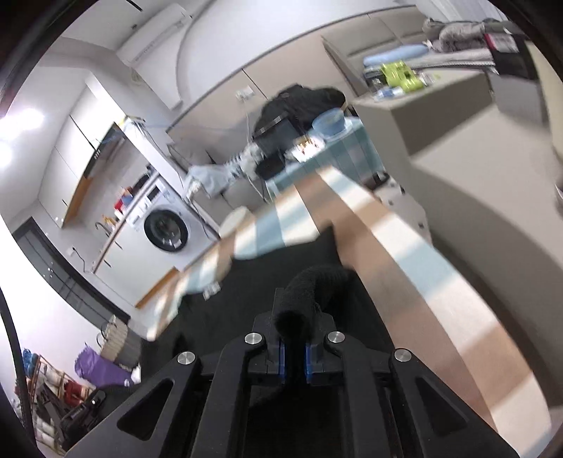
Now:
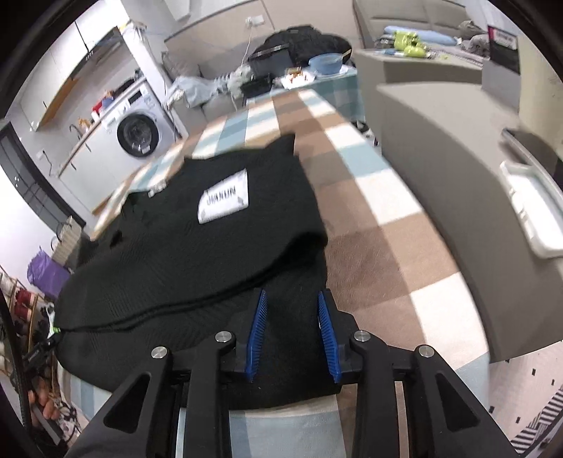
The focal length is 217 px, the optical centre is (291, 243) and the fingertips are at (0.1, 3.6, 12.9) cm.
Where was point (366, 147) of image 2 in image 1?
[424, 248]
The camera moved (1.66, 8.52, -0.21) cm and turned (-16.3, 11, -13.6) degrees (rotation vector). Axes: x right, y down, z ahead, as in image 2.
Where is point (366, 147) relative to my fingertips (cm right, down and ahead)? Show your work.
In image 1: (424, 248)
Lens distortion: too large to triangulate
Estimated depth ≈ 22.9 cm
Right of the camera ≈ 9.0 cm
Down from the camera ≈ -11.5 cm
From the fingertips = (right, down, depth) - fingertips = (9.0, -11.5, 22.9) - (0.1, 3.6, 12.9) = (8.9, -15.1, 10.0) cm
Between the fingers? no
